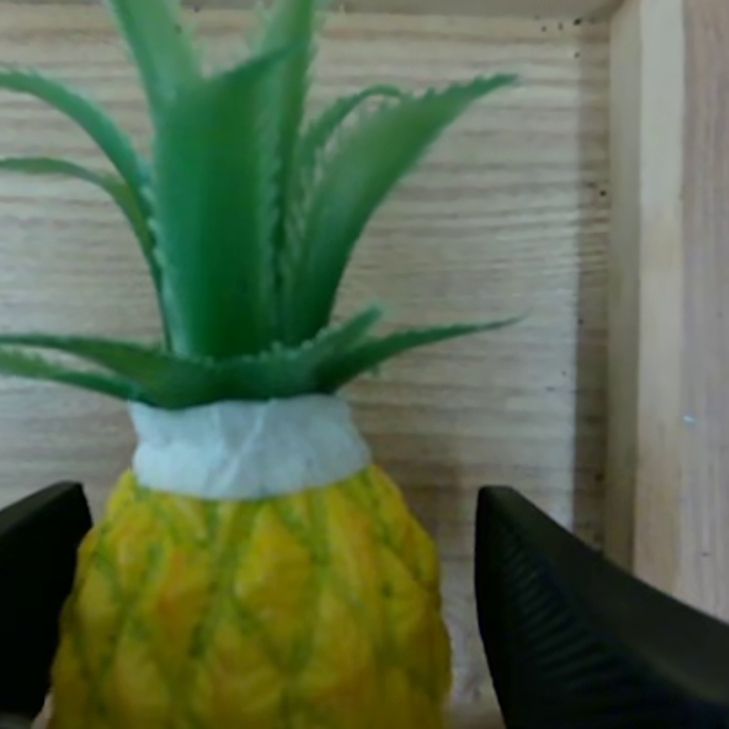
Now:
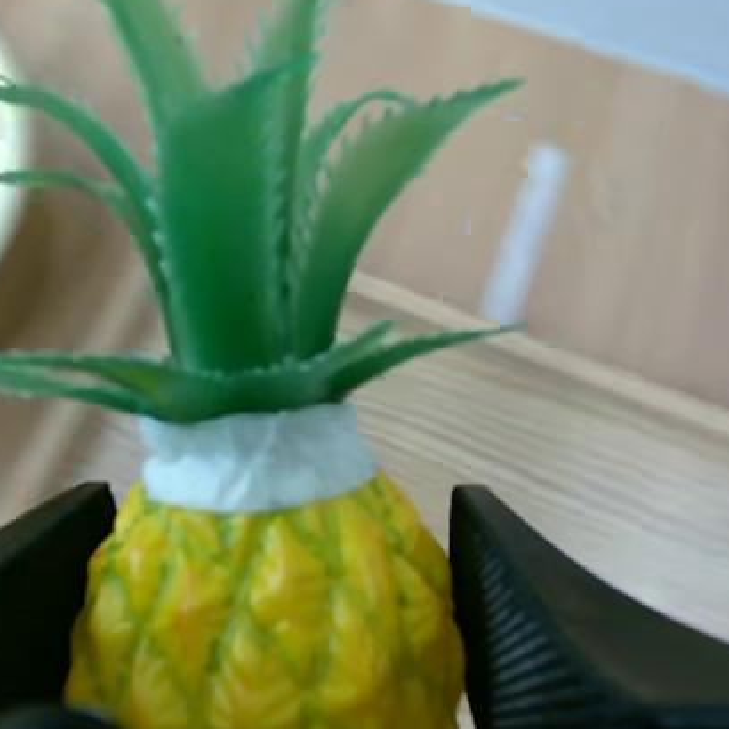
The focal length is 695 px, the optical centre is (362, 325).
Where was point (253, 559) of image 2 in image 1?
moved
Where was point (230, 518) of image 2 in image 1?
moved
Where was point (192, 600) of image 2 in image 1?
moved
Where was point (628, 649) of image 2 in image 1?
on the gripper
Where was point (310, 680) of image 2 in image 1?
moved
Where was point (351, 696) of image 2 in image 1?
moved
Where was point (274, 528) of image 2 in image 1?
moved
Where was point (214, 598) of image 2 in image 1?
moved
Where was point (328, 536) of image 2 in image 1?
moved
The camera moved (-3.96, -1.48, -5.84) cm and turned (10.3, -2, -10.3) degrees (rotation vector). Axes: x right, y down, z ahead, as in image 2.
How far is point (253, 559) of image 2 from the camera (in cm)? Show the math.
In image 1: it moved, so can't triangulate
Estimated depth ≈ 8.5 cm
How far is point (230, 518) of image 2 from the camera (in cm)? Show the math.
In image 1: it moved, so can't triangulate
Estimated depth ≈ 8.7 cm
